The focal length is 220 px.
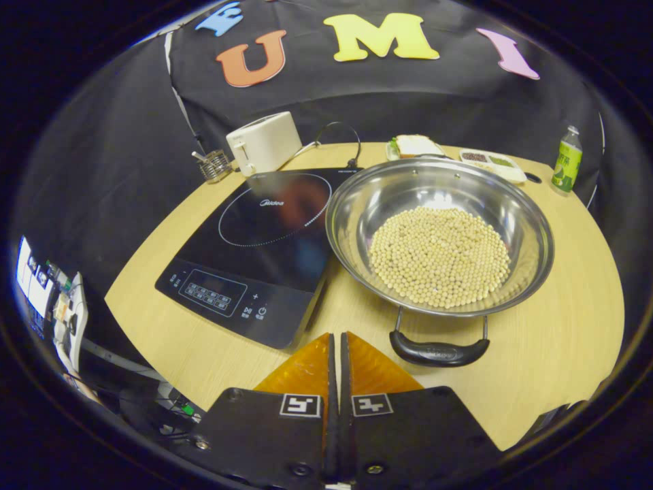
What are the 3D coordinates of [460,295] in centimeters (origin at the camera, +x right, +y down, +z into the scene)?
(15.1, 6.4, 20.7)

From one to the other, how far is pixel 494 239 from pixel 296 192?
12.74 inches

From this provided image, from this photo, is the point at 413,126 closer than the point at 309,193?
No

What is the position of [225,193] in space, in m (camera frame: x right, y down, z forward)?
(-0.279, -0.161, 0.540)

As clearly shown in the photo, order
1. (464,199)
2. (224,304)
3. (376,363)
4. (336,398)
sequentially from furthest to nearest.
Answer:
(464,199)
(224,304)
(376,363)
(336,398)

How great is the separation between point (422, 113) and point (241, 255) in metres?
0.719

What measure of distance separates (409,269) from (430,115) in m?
0.645

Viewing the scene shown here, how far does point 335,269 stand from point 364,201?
4.68 inches

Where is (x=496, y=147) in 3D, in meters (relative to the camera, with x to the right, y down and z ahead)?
(0.594, -0.401, 0.519)

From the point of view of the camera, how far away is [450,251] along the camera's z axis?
0.251 metres

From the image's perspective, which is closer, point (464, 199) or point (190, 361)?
point (190, 361)

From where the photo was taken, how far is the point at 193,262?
274mm

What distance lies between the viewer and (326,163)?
0.544m

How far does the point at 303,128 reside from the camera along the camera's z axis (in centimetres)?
70.9

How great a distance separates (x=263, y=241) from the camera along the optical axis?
0.914ft

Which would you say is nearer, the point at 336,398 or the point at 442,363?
the point at 336,398

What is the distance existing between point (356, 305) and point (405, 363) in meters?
0.096

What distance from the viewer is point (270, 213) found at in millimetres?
328

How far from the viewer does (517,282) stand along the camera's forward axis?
16.3 cm

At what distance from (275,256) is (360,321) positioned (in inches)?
5.19

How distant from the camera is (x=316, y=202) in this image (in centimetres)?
32.4

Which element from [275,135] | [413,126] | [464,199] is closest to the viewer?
[464,199]

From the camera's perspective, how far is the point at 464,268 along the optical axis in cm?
23.0
